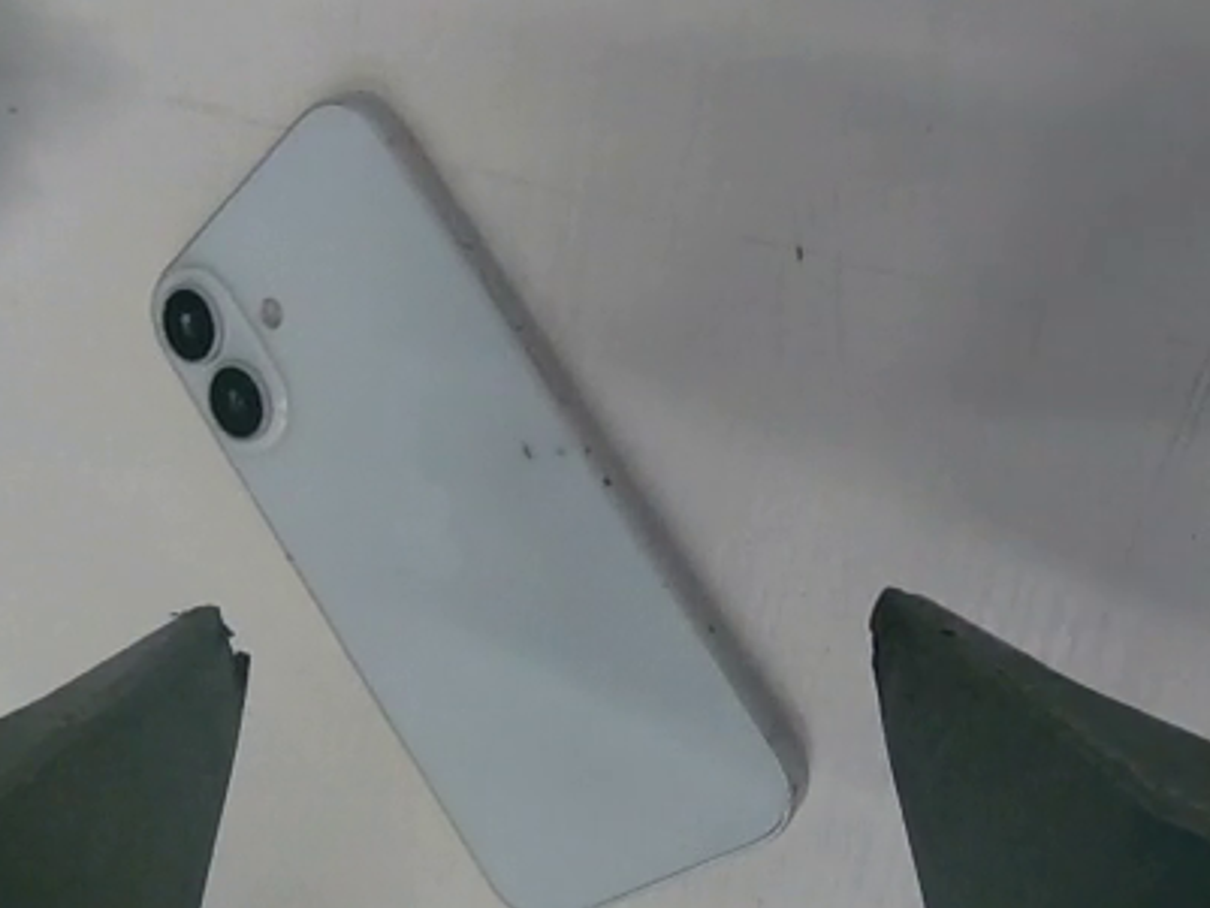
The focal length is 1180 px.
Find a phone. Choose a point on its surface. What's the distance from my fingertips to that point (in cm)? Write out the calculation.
Where the fingertips would meet: at (556, 623), depth ≈ 14.9 cm
Phone: at (601, 746), depth ≈ 21.4 cm
Ahead = object depth - fingertip depth = 21.4 - 14.9 = 6.5 cm
Right of the fingertips ≈ 0.8 cm
Down from the fingertips ≈ 3.0 cm
Straight-line distance = √(ahead² + right² + down²) = √(6.5² + 0.8² + 3.0²) = 7.2 cm
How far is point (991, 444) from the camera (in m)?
0.168
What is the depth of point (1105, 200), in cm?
15.3
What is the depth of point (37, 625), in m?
0.291
